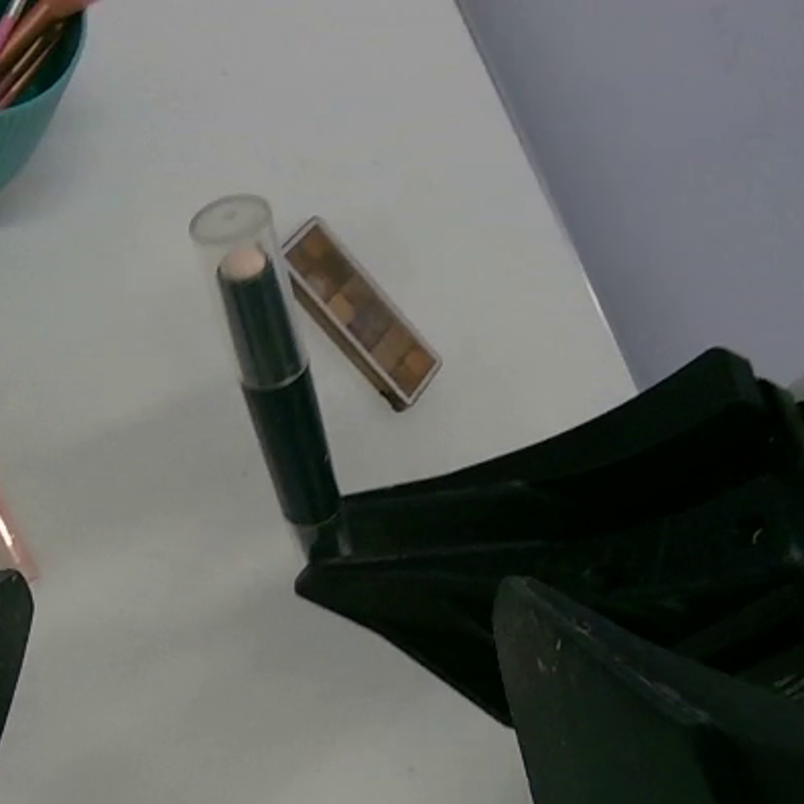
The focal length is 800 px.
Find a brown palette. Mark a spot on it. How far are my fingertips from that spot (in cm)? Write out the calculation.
Where the fingertips would meet: pixel (261, 590), depth: about 14.9 cm
Brown palette: pixel (360, 311), depth: about 51.2 cm
Forward = object depth - fingertip depth = 51.2 - 14.9 = 36.3 cm
Right of the fingertips: about 5.0 cm
Down from the fingertips: about -13.8 cm
Distance = sqrt(forward^2 + right^2 + down^2) = sqrt(36.3^2 + 5.0^2 + (-13.8)^2) = 39.2 cm
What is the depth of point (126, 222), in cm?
44.2
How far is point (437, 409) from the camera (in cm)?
53.8
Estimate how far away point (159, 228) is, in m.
0.453
